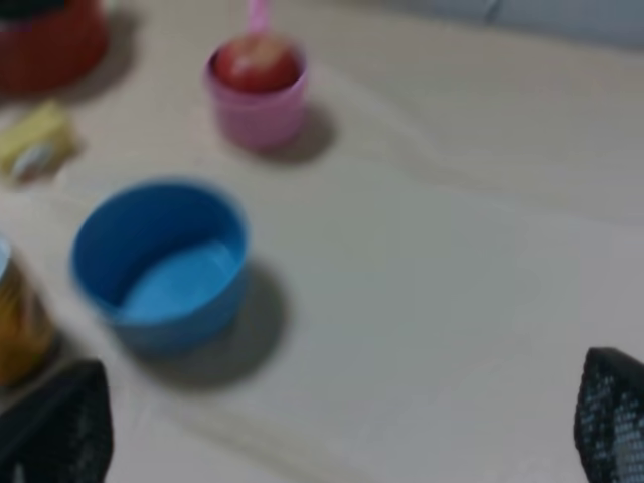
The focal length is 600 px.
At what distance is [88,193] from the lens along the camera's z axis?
1.612 feet

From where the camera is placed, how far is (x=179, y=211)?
43.1 cm

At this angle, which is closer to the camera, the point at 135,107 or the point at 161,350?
the point at 161,350

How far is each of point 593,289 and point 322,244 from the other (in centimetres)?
19.3

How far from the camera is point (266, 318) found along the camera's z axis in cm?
41.6

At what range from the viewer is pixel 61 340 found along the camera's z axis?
1.342 ft

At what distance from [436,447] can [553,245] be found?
184 millimetres

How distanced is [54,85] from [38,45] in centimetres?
4.2

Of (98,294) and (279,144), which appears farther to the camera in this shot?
(279,144)

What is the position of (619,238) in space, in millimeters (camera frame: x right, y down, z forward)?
(223, -5, 455)

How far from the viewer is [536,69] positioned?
586mm

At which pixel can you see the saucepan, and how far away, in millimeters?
(259,110), 475 millimeters

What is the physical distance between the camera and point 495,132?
0.532 meters

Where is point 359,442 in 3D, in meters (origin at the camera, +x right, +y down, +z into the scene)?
(0.024, 0.117, 0.361)

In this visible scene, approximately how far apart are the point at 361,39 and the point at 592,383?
0.571 metres

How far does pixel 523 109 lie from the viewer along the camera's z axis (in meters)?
0.551

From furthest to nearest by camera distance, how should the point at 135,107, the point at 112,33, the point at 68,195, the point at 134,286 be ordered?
1. the point at 112,33
2. the point at 135,107
3. the point at 68,195
4. the point at 134,286

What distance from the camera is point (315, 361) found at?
1.295 feet
